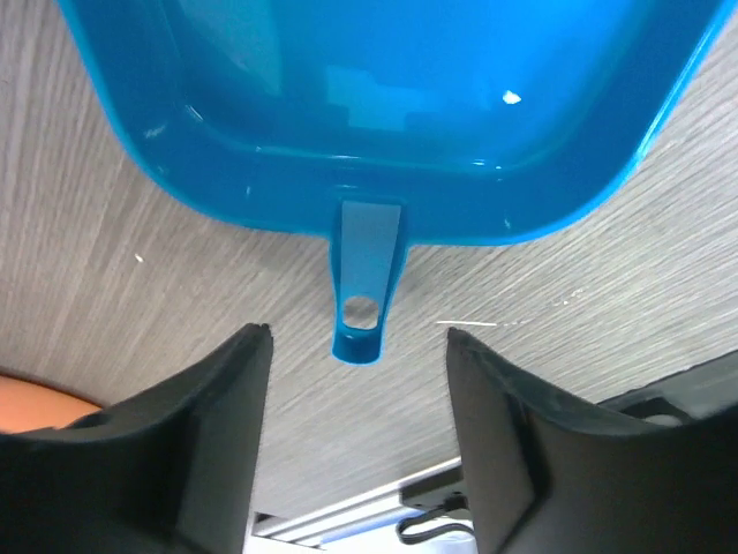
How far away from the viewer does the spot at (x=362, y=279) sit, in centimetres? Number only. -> 13.9
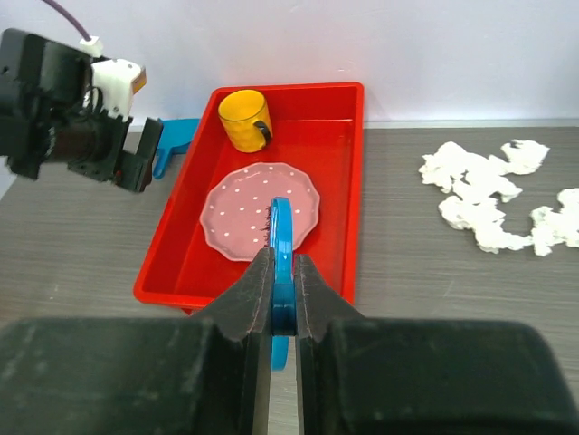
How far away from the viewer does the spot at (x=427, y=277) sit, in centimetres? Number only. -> 49.8
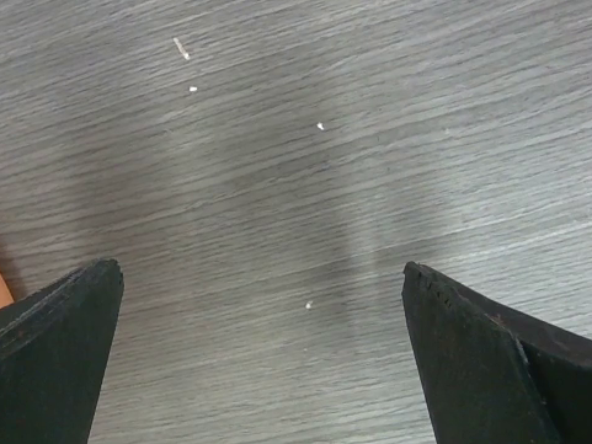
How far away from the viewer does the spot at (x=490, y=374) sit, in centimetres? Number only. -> 9.5
